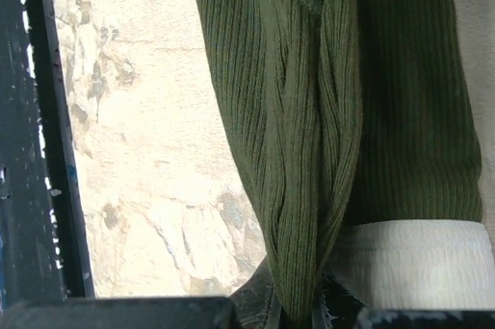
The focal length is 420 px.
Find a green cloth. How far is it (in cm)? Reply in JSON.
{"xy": [325, 6], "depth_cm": 9.3}
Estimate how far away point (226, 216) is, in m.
0.178
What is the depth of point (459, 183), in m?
0.121
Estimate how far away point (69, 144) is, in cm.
22.8
